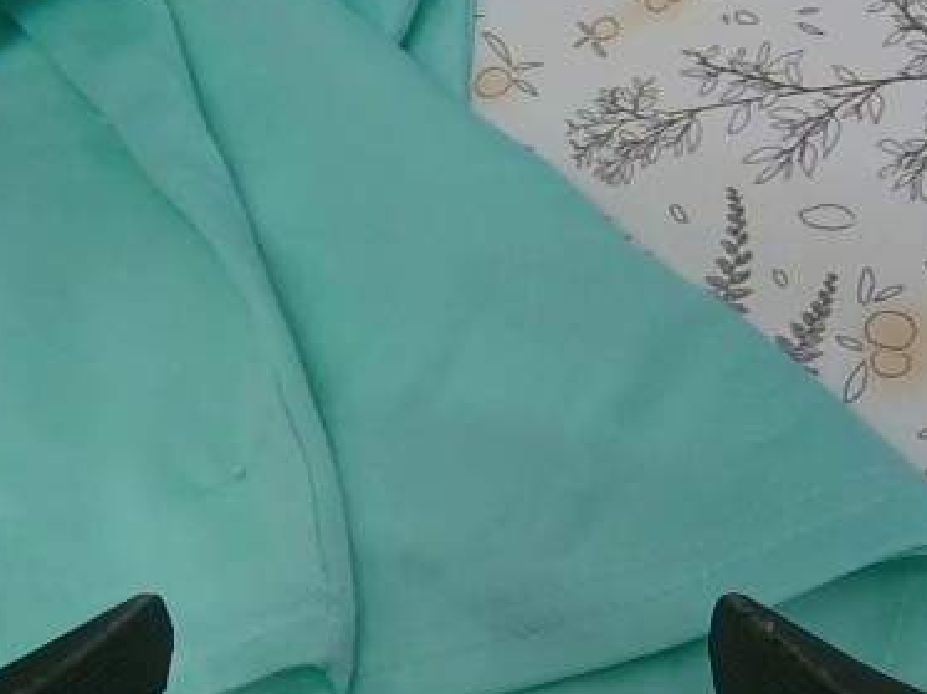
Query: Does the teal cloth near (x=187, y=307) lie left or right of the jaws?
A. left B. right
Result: A
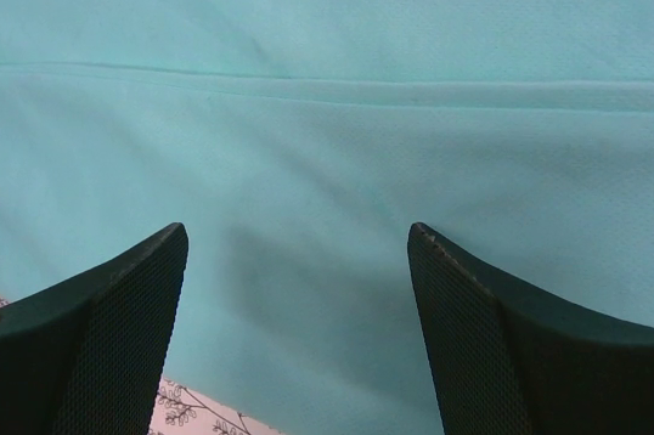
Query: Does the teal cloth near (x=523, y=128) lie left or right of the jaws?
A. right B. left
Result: A
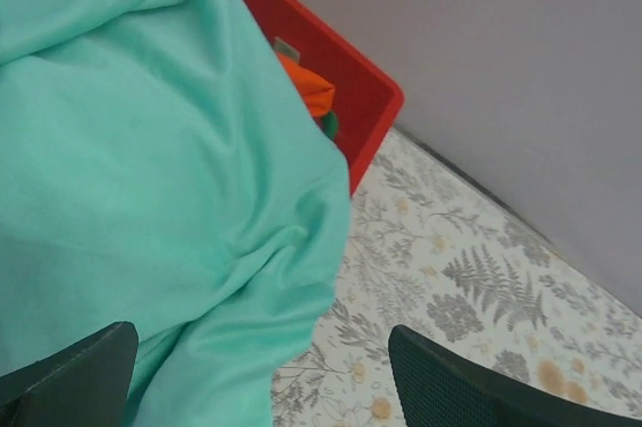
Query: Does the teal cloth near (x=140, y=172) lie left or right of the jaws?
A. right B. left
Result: B
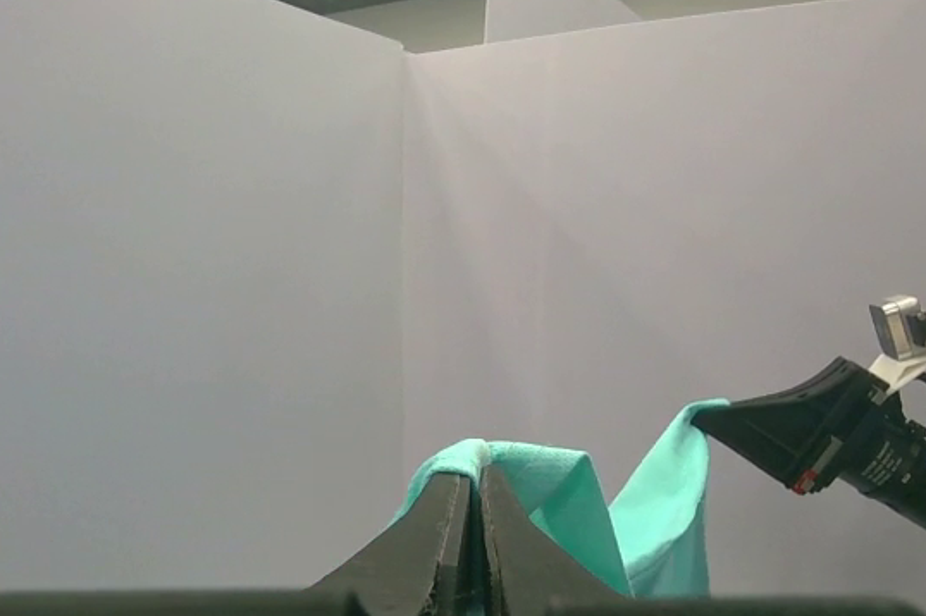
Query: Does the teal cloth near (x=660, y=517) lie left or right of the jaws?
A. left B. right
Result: B
